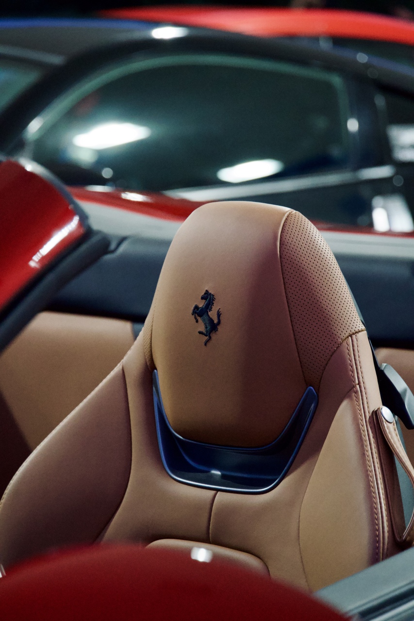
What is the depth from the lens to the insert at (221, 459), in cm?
280.3
